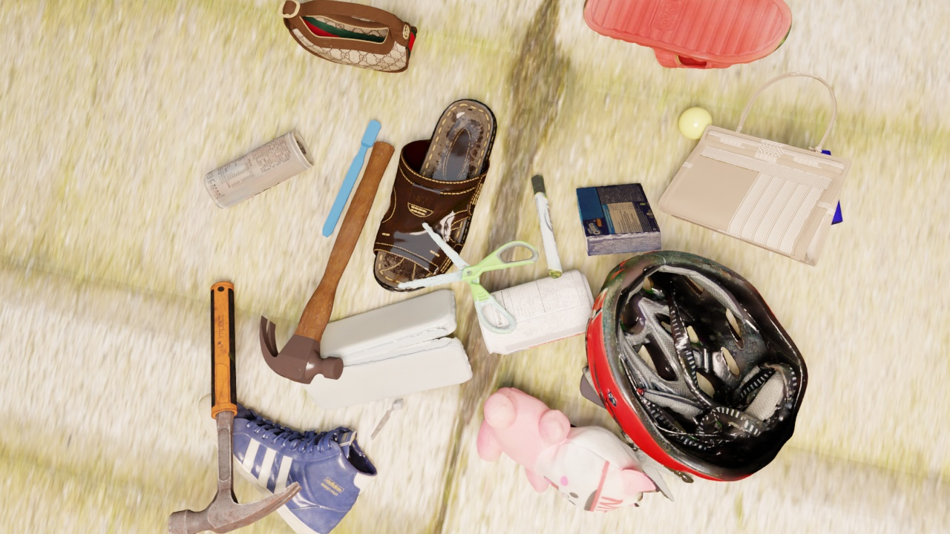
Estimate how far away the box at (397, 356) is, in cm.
85.5
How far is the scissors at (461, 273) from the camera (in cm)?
80.2
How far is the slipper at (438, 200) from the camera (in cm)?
85.4
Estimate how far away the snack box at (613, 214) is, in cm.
79.9
